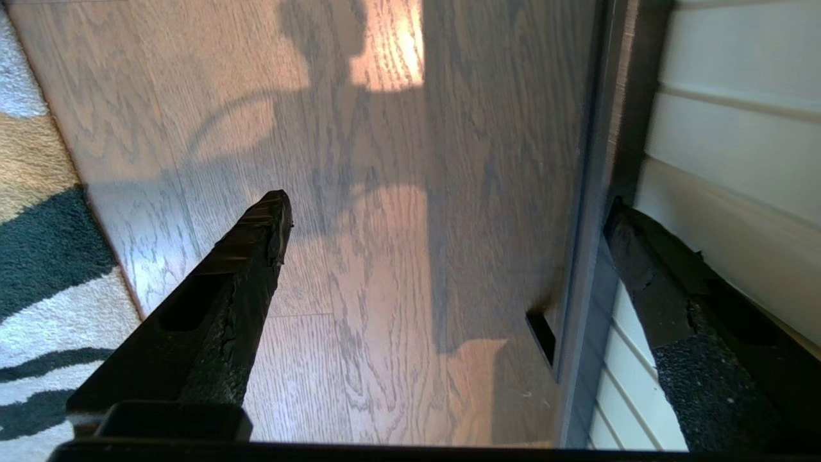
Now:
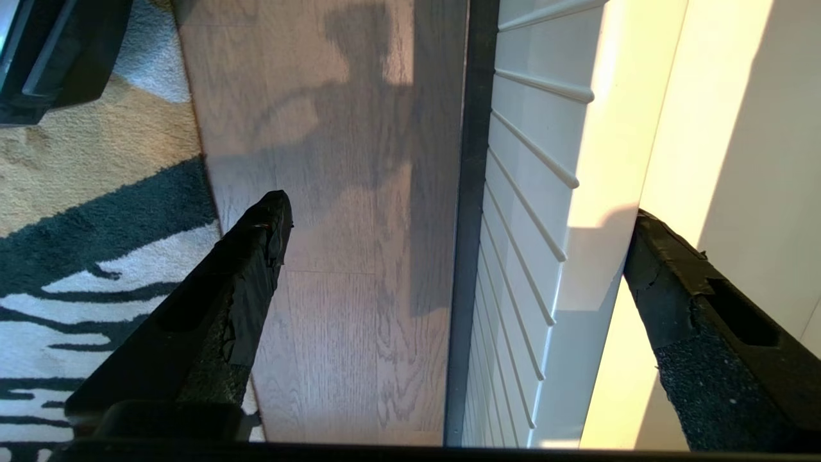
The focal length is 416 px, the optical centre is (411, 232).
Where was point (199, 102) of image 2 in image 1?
[62, 114]
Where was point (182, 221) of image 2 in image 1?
[68, 273]
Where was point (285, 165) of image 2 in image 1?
[197, 189]
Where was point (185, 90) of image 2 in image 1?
[35, 99]
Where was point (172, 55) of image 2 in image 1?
[4, 50]
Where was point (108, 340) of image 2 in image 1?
[1, 428]
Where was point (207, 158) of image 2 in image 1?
[88, 189]
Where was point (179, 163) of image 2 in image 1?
[48, 199]
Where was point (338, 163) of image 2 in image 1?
[268, 180]
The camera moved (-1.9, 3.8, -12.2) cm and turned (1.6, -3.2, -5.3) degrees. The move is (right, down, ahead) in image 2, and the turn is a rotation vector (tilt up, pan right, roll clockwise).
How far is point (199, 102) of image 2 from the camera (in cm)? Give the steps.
Same point in image 1: (62, 114)
Lens distortion: small
Without the rotation = (62, 114) rotated by (-1.6, 3.2, 5.3) degrees = (113, 102)
Parallax in x = 113 - 199 = -86 px
Pixels from centre = 113 - 411 = -298 px
Depth = (focal length * move right - pixels from centre * move ahead) / parallax = (416 * (-1.9) - (-298) * (-12.2)) / (-86) = (-790.4 - 3635.6) / (-86) = -4426 / (-86) = 51.5 cm
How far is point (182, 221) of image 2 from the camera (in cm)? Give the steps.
Same point in image 1: (68, 273)
Lens distortion: small
Without the rotation = (68, 273) rotated by (-1.6, 3.2, 5.3) degrees = (102, 253)
Parallax in x = 102 - 182 = -80 px
Pixels from centre = 102 - 411 = -309 px
Depth = (focal length * move right - pixels from centre * move ahead) / parallax = (416 * (-1.9) - (-309) * (-12.2)) / (-80) = (-790.4 - 3769.8) / (-80) = -4560.2 / (-80) = 57.0 cm
